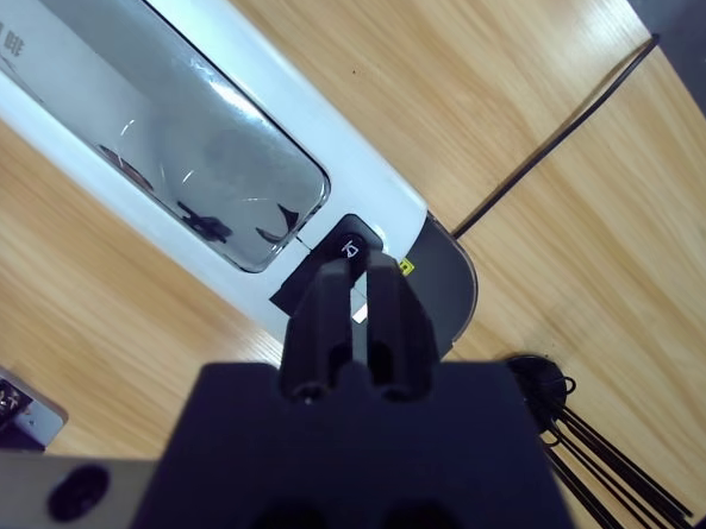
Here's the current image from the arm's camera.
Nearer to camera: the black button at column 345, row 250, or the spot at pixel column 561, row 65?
the black button at column 345, row 250
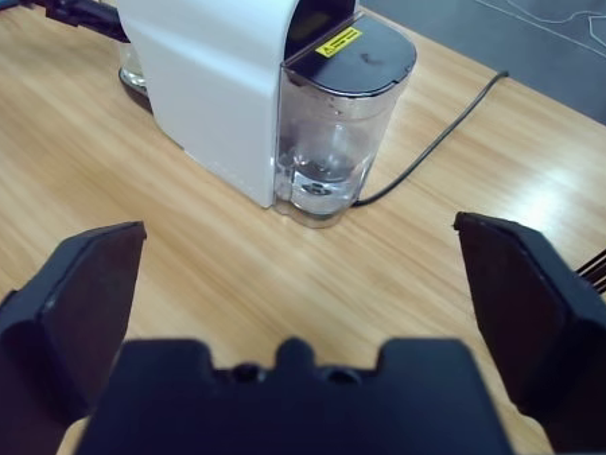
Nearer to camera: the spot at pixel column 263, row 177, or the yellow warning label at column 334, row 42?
the yellow warning label at column 334, row 42
